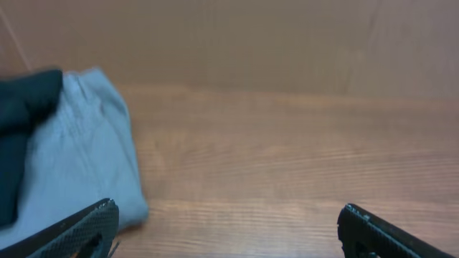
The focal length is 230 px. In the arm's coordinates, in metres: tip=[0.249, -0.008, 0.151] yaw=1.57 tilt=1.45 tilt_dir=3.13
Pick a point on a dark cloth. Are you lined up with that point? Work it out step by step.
Dark cloth: at (29, 92)
Where the gripper would land if lowered vertically: below the image
Gap right in the image ~ -0.228 m
Gap up in the image ~ 0.184 m
Image right, in the arm's axes = (cos(yaw), sin(yaw)) = (cos(1.57), sin(1.57)) = (0.001, 1.000)
Image up, in the arm's axes = (-sin(yaw), cos(yaw)) = (-1.000, 0.001)
Move = gap right * image right + gap up * image up = -0.228 * (0.001, 1.000) + 0.184 * (-1.000, 0.001) = (-0.184, -0.228) m
Target = tip + move = (0.249, -0.008) + (-0.184, -0.228) = (0.065, -0.236) m
Distance to move = sqrt((-0.184)**2 + (-0.228)**2) = 0.293 m
Lined up (within 0.02 m)? 0.293 >= 0.02, so no
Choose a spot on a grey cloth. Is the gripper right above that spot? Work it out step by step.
Grey cloth: at (82, 170)
Where the gripper would land if lowered vertically: below the image
Gap right in the image ~ -0.148 m
Gap up in the image ~ 0.119 m
Image right, in the arm's axes = (cos(yaw), sin(yaw)) = (cos(1.57), sin(1.57)) = (0.001, 1.000)
Image up, in the arm's axes = (-sin(yaw), cos(yaw)) = (-1.000, 0.001)
Move = gap right * image right + gap up * image up = -0.148 * (0.001, 1.000) + 0.119 * (-1.000, 0.001) = (-0.119, -0.148) m
Target = tip + move = (0.249, -0.008) + (-0.119, -0.148) = (0.130, -0.156) m
Distance to move = sqrt((-0.119)**2 + (-0.148)**2) = 0.190 m
Lined up (within 0.02 m)? 0.190 >= 0.02, so no
